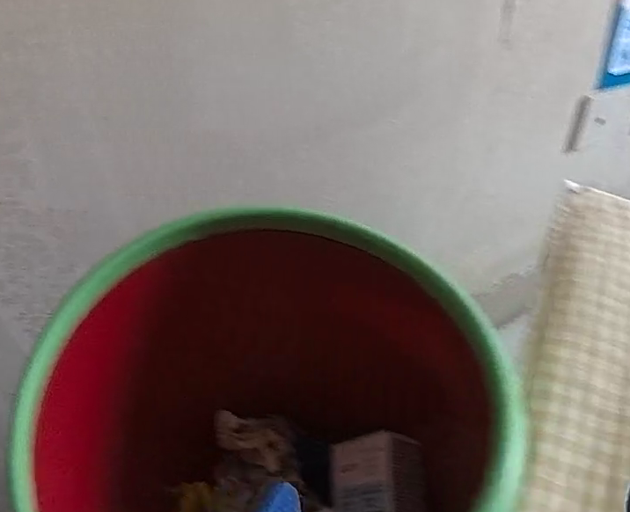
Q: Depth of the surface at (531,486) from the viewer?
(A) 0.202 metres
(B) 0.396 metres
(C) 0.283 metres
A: A
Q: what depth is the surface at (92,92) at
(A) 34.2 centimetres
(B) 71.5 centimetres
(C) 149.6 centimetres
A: A
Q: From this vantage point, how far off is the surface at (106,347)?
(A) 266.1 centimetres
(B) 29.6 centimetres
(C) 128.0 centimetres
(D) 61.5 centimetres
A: B
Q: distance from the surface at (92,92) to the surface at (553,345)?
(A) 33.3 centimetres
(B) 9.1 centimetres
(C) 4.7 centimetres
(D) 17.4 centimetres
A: A
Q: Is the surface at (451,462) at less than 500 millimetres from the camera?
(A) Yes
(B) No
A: A
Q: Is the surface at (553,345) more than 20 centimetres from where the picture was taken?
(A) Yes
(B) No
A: A
